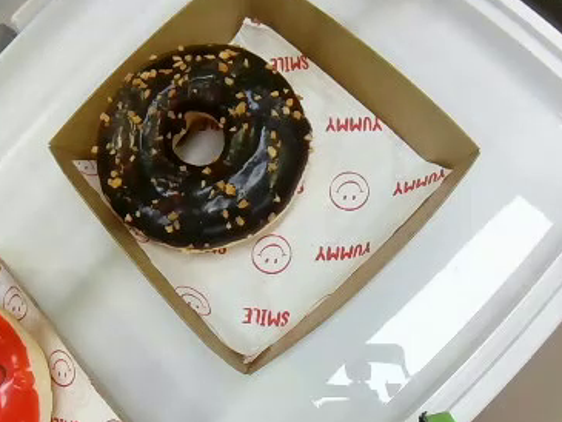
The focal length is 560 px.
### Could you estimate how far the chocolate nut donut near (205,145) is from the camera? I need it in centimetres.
24.9 cm

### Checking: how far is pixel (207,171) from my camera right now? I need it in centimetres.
22.9 cm

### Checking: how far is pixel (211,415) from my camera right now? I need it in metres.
0.227 m

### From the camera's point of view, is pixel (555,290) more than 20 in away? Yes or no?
no

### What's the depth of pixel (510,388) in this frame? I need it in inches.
8.8 in

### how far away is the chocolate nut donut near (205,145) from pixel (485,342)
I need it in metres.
0.148 m

